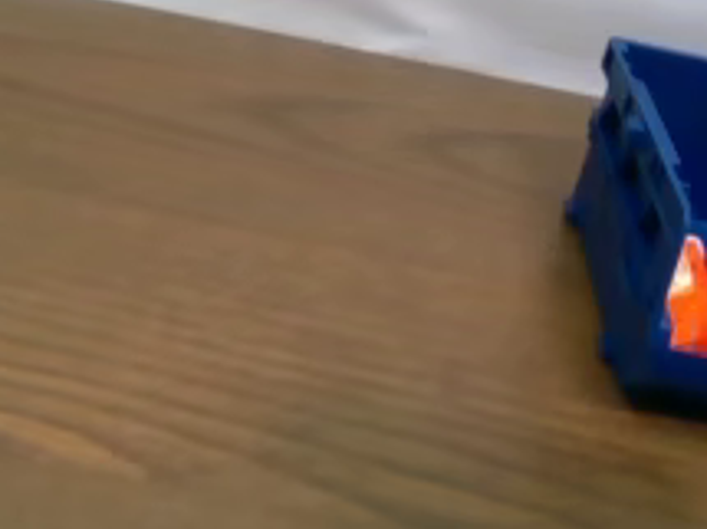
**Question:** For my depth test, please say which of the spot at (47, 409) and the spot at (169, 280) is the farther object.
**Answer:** The spot at (169, 280)

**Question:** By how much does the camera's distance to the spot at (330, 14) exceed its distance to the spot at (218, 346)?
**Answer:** About 0.220 metres

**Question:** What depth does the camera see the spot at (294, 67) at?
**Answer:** About 0.584 metres

